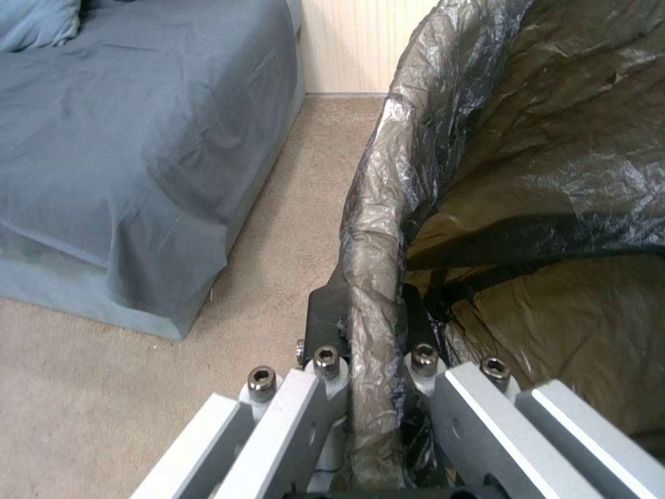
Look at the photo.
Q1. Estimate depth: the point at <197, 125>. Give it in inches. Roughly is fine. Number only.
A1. 23

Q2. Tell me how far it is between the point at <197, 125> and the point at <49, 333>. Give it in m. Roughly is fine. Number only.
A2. 0.51

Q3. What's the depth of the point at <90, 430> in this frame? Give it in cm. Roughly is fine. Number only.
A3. 61

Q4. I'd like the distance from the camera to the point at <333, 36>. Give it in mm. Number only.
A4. 1015

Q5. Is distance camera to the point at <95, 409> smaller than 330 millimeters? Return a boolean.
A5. false

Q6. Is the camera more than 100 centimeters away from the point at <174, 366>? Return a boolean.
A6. false

